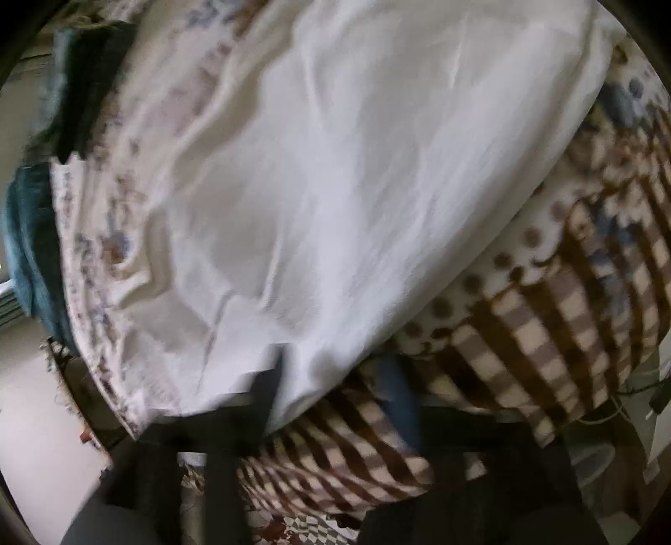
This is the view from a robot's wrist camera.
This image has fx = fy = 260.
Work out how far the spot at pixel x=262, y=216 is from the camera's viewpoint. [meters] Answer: 0.184 m.
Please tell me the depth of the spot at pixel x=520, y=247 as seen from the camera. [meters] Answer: 0.132 m.
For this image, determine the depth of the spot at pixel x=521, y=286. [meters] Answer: 0.136 m.
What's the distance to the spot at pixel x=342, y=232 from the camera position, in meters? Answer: 0.158 m.
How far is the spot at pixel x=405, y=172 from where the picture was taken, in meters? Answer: 0.139 m.
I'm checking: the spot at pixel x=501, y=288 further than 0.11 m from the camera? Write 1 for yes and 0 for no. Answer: 1
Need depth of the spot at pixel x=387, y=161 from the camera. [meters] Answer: 0.140 m.
